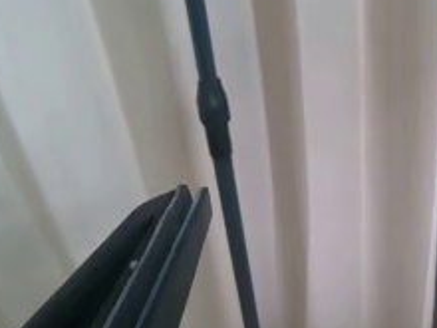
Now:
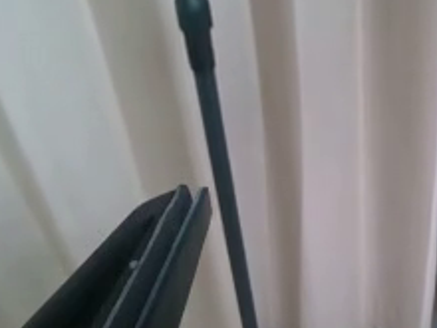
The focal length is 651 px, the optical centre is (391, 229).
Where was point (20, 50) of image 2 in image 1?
[50, 122]
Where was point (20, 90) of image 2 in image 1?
[49, 157]
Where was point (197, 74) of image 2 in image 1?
[217, 161]
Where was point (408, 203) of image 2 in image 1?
[407, 253]
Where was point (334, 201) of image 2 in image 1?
[338, 251]
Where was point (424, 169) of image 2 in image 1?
[422, 224]
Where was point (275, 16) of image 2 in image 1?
[285, 92]
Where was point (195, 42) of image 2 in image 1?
[216, 135]
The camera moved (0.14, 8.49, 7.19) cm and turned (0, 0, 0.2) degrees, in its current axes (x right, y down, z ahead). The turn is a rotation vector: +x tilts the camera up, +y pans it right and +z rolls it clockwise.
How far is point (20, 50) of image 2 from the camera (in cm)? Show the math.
Match in image 1: (50, 122)
Lens distortion: small
Without the rotation = (50, 122) rotated by (0, 0, -0.2) degrees = (50, 123)
Shift in y = 123 - 50 = 73 px
Pixels from centre = 123 - 229 = -106 px
Depth = (focal length * move down - pixels from centre * move ahead) / shift = (651 * 8.49 - (-106) * 7.19) / 73 = (5526.99 - (-762.14)) / 73 = 6289.13 / 73 = 86.2 cm
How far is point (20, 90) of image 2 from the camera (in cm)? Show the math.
Match in image 1: (49, 157)
Lens distortion: small
Without the rotation = (49, 157) rotated by (0, 0, -0.2) degrees = (49, 158)
Shift in y = 158 - 90 = 68 px
Pixels from centre = 158 - 229 = -71 px
Depth = (focal length * move down - pixels from centre * move ahead) / shift = (651 * 8.49 - (-71) * 7.19) / 68 = (5526.99 - (-510.49)) / 68 = 6037.48 / 68 = 88.8 cm
